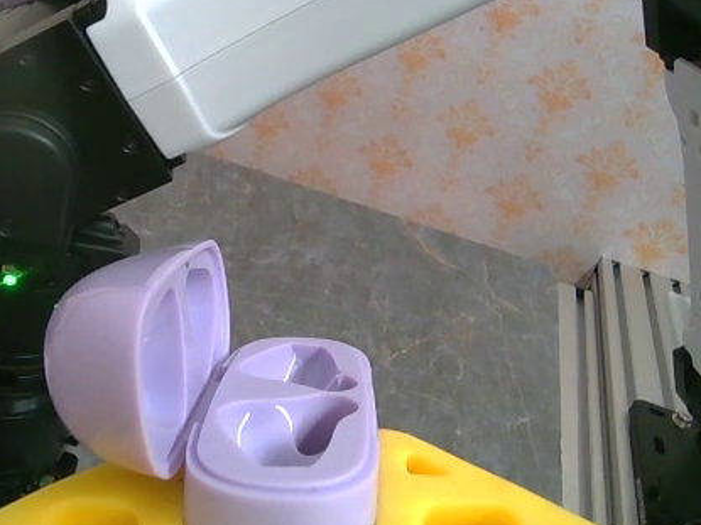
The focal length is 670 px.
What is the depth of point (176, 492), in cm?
7.4
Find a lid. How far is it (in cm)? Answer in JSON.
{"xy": [137, 335], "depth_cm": 7.2}
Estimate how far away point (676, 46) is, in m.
0.25
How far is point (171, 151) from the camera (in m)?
0.20
